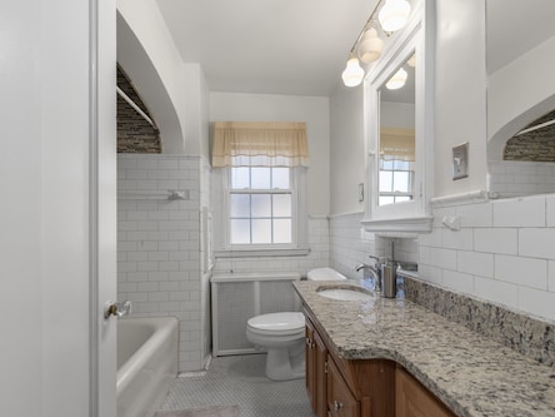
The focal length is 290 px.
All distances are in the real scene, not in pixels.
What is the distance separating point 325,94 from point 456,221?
8.13ft

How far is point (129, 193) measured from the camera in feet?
8.41

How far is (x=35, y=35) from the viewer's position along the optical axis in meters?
0.56

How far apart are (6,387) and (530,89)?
140 centimetres

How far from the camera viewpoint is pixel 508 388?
2.02 ft

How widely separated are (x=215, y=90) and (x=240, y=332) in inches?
98.3

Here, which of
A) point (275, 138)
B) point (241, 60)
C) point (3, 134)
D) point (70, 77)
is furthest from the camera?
point (275, 138)

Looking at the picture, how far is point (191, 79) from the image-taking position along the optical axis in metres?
2.68

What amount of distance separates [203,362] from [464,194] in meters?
2.39

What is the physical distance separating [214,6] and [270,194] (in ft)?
5.79

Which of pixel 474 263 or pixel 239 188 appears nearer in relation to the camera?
pixel 474 263

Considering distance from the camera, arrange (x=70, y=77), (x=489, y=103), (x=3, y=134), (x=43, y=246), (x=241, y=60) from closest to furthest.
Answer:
(x=3, y=134), (x=43, y=246), (x=70, y=77), (x=489, y=103), (x=241, y=60)

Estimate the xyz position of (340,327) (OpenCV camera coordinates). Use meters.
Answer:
(0.25, 0.46, 1.07)

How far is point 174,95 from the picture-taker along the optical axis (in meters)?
2.39

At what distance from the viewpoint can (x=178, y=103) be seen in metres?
2.50

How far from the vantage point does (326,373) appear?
1291 millimetres

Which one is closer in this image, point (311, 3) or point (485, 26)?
point (485, 26)

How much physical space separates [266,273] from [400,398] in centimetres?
220

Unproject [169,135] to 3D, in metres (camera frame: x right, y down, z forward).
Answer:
(-0.93, -0.61, 2.59)

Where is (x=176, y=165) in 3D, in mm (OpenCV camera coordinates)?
(-873, -359, 2609)

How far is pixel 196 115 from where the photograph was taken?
105 inches

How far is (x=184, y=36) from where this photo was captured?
2.34 m

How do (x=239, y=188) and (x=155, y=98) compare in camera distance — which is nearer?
(x=155, y=98)
